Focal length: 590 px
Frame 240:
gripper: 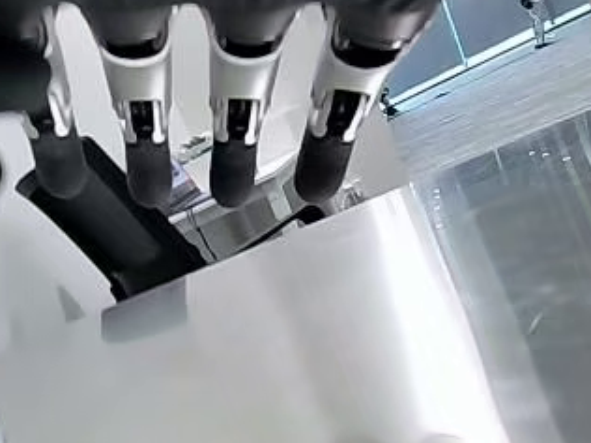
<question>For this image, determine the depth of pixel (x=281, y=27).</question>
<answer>14.1 cm</answer>
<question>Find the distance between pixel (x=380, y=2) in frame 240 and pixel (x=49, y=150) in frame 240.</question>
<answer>10.5 cm</answer>
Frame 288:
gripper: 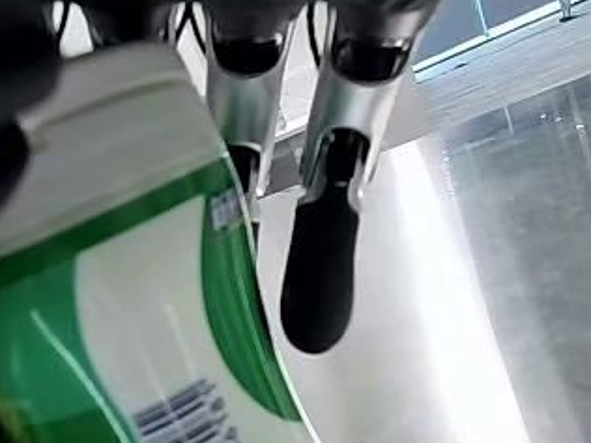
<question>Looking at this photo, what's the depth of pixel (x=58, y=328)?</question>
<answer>7.4 cm</answer>
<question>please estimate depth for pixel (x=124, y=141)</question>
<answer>8.0 cm</answer>
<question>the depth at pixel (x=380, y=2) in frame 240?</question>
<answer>8.5 cm</answer>
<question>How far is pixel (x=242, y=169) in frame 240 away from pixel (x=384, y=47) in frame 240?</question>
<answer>6.8 cm</answer>
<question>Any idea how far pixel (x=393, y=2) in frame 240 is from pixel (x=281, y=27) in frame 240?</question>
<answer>5.9 cm</answer>
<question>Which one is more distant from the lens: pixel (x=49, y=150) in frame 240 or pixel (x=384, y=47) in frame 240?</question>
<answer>Pixel (x=49, y=150) in frame 240</answer>
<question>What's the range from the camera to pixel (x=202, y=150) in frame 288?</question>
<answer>8.6 cm</answer>
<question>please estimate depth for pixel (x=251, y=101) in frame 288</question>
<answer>14.0 cm</answer>
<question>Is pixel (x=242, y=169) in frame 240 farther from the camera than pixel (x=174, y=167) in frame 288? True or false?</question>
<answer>True</answer>
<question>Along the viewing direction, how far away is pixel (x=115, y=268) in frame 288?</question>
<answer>7.8 cm</answer>
